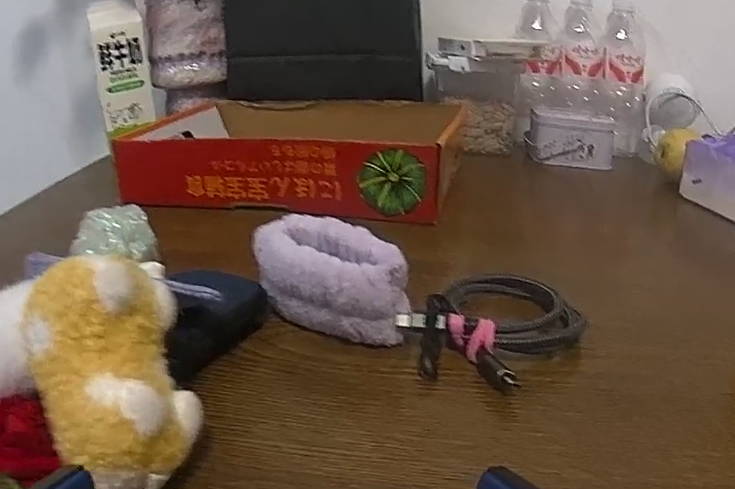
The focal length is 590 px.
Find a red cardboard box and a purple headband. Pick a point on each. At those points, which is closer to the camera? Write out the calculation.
Red cardboard box: at (366, 161), depth: about 46.9 cm
Purple headband: at (340, 282), depth: about 30.3 cm
Comparison: 30.3 < 46.9
Closer: purple headband
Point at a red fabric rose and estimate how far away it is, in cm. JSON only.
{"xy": [11, 438], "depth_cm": 22.9}
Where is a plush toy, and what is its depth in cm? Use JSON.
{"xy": [98, 317], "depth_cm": 22.0}
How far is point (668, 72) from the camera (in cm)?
64.2
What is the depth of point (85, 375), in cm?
21.6
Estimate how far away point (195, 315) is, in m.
0.316
